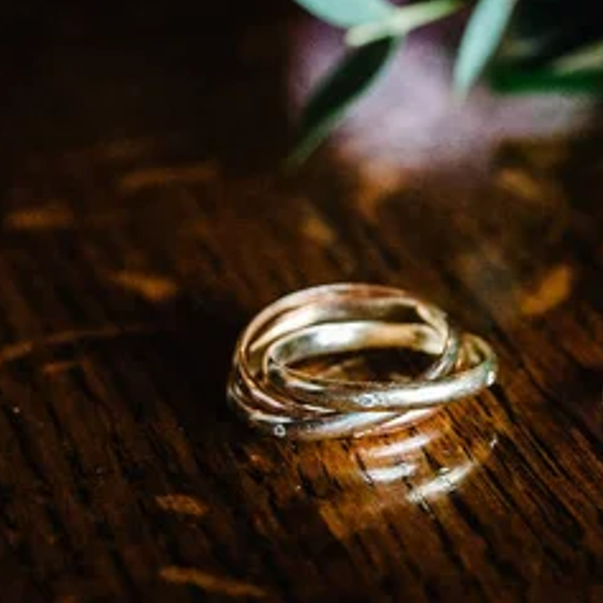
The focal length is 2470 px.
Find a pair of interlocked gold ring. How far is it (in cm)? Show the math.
Location: (339, 334)
Edges: (230, 372), (492, 352)
Apparent size = sqrt((492 - 230)^2 + (372 - 352)^2) = 263 px
True size ≈ 3.1 cm
Depth = focal length * true size / apparent size = 2470 * 3.1 / 263 = 29.1 cm
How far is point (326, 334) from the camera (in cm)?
30.6
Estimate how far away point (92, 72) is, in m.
0.402
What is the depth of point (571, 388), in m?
0.296
